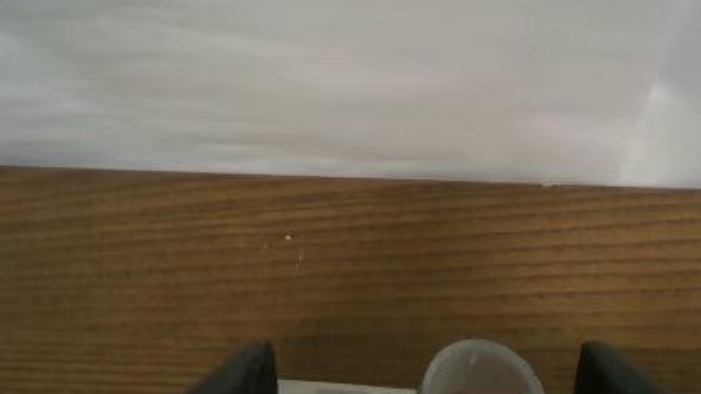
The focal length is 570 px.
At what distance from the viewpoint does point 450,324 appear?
223mm

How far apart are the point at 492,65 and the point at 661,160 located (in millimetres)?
96

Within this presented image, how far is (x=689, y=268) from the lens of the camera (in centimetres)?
22.8

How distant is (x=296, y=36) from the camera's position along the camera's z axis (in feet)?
0.749

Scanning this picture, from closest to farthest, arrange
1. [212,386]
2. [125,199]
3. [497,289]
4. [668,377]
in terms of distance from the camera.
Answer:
[212,386]
[668,377]
[497,289]
[125,199]

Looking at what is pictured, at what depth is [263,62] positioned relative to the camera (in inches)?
9.49

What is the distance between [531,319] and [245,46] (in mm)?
159

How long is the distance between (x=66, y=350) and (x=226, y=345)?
63 millimetres

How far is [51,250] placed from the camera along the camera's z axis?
275 mm

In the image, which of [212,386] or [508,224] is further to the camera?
[508,224]

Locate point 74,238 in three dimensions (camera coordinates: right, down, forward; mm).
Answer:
(-124, 18, 278)

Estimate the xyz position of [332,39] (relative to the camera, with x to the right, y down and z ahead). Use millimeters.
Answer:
(-7, -63, 227)

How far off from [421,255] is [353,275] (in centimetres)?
3.1

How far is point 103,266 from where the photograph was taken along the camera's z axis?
0.265m

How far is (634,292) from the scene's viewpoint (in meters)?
0.223

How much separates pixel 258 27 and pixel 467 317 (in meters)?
0.142

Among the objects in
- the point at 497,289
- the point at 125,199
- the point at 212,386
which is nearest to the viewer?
the point at 212,386

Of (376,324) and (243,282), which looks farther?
(243,282)

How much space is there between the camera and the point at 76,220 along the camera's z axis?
0.936 feet

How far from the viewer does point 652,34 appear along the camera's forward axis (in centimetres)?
20.1

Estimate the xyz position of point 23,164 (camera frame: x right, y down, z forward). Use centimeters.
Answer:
(-16.6, -1.8, 31.5)

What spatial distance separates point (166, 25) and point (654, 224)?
22.6 centimetres

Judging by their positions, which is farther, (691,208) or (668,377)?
(691,208)
